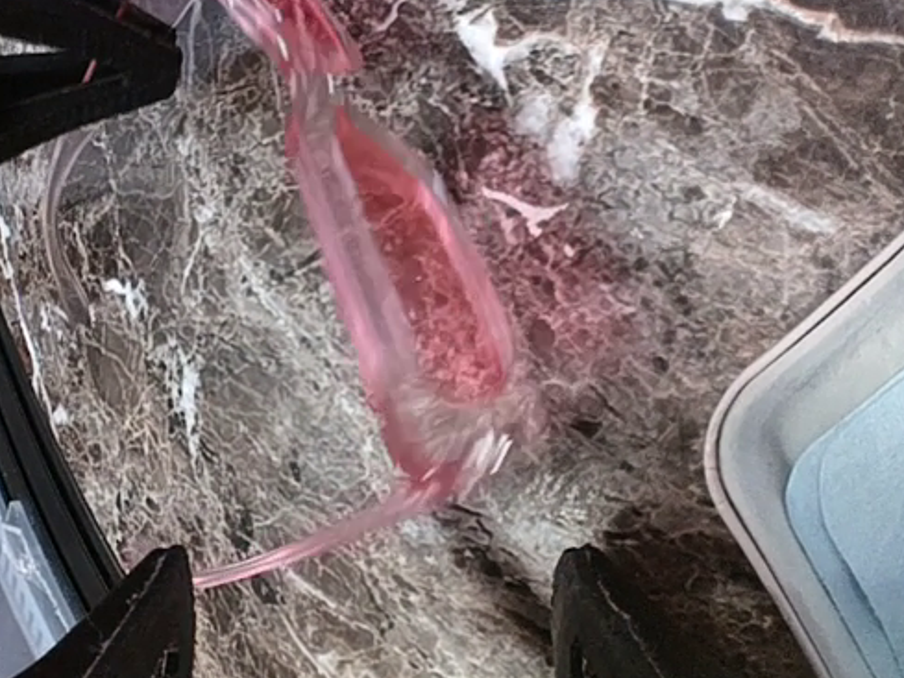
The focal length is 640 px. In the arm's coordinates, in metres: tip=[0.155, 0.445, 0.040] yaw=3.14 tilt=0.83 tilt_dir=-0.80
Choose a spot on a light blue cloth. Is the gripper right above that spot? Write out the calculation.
Light blue cloth: at (882, 496)
Where the gripper would land: (465, 536)
Offset right in the picture ≈ 0.076 m
Offset up in the picture ≈ 0.014 m
Picture right, in the arm's axes = (cos(yaw), sin(yaw)) = (cos(3.14), sin(3.14)) = (-1.000, 0.002)
Picture up, in the arm's axes = (-sin(yaw), cos(yaw)) = (-0.002, -1.000)
Move = offset right × picture right + offset up × picture up = 0.076 × (-1.000, 0.002) + 0.014 × (-0.002, -1.000) = (-0.076, -0.014) m
Target = tip + move = (0.155, 0.445) + (-0.076, -0.014) = (0.079, 0.431) m
Distance to move = √((-0.076)² + (-0.014)²) = 0.077 m
Lined up (within 0.02 m)? 0.077 ≥ 0.02, so no
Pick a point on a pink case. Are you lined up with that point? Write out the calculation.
Pink case: at (427, 324)
Where the gripper would land: (465, 536)
Offset right in the picture ≈ -0.009 m
Offset up in the picture ≈ 0.043 m
Picture right, in the arm's axes = (cos(yaw), sin(yaw)) = (cos(3.14), sin(3.14)) = (-1.000, 0.002)
Picture up, in the arm's axes = (-sin(yaw), cos(yaw)) = (-0.002, -1.000)
Move = offset right × picture right + offset up × picture up = -0.009 × (-1.000, 0.002) + 0.043 × (-0.002, -1.000) = (0.009, -0.043) m
Target = tip + move = (0.155, 0.445) + (0.009, -0.043) = (0.164, 0.402) m
Distance to move = √(0.009² + (-0.043)²) = 0.044 m
Lined up (within 0.02 m)? 0.044 ≥ 0.02, so no
